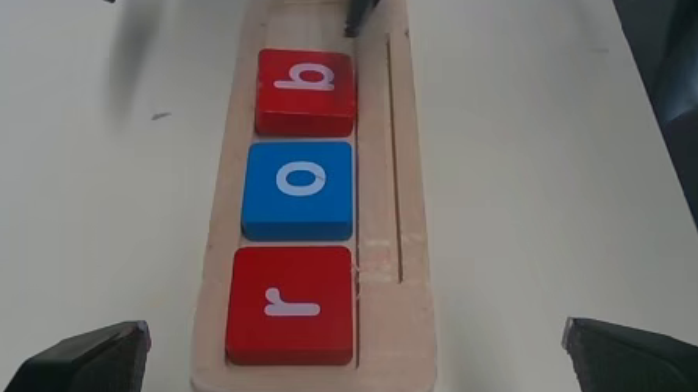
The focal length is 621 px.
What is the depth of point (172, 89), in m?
0.206
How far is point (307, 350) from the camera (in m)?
0.138
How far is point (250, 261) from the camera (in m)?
0.151
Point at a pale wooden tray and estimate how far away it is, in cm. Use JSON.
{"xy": [411, 317], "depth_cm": 14.6}
